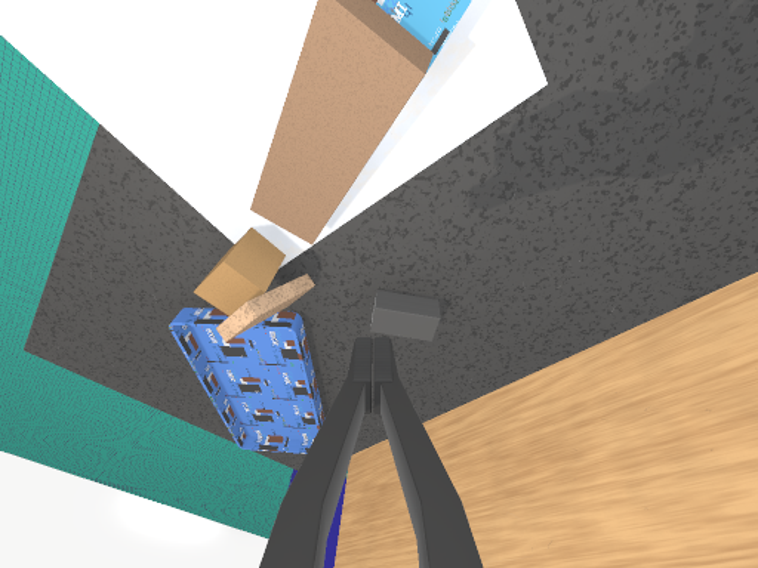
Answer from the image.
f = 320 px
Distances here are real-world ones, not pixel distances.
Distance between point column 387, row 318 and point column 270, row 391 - 27.2 centimeters
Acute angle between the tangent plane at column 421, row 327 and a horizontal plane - 0 deg
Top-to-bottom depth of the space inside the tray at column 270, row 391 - 2.3 centimeters
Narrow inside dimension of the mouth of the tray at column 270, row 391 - 15.3 centimeters
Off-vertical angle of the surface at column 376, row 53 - 72 deg
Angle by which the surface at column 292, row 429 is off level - 0 deg
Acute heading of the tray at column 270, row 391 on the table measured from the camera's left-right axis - 89 deg
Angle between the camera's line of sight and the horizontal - 52 deg
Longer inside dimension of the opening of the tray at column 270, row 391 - 31.6 centimeters
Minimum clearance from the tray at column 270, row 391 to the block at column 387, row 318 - 9.3 centimeters
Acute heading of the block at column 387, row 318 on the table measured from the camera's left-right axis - 9 deg
